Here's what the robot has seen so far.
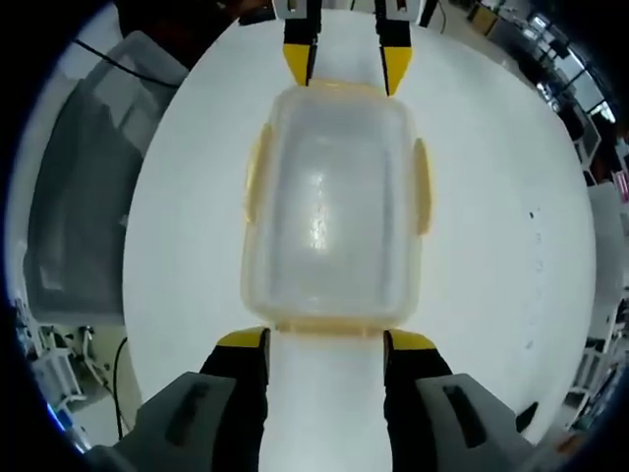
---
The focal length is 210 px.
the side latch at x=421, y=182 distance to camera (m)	0.196
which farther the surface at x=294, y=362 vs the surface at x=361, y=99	surface at x=361, y=99
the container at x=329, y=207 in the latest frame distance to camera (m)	0.191
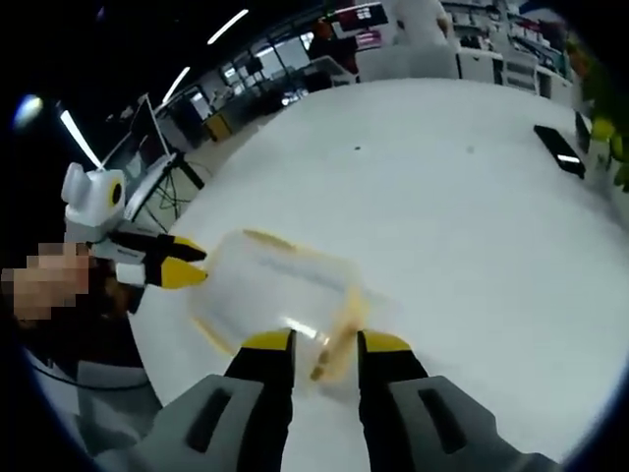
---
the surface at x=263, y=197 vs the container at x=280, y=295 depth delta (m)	0.144
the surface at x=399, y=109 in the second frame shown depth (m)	0.425
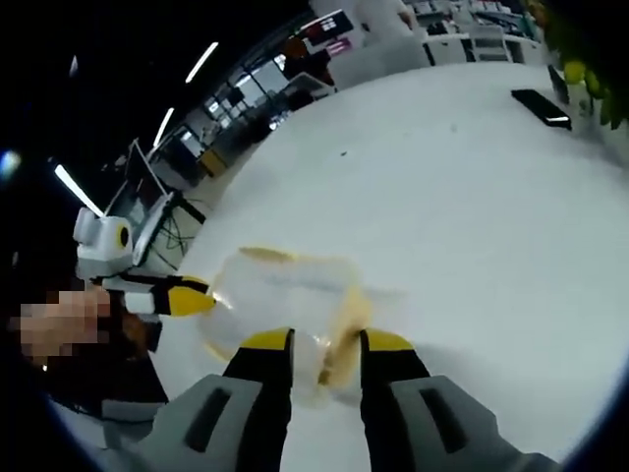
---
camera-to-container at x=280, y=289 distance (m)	0.251
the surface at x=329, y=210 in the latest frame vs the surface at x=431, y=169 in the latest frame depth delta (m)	0.056
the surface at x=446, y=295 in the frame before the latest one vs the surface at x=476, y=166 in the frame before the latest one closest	surface at x=446, y=295 in the frame before the latest one
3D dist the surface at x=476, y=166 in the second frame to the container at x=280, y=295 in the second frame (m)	0.335
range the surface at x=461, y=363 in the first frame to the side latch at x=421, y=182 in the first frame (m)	0.214
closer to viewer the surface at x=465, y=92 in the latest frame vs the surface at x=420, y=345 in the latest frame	surface at x=420, y=345 in the latest frame
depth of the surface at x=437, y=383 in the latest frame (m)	0.050
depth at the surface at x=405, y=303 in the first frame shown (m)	0.180
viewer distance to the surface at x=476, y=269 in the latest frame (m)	0.148
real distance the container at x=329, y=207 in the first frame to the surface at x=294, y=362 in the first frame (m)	0.151
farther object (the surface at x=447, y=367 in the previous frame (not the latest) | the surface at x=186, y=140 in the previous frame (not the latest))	surface at x=186, y=140 in the previous frame (not the latest)
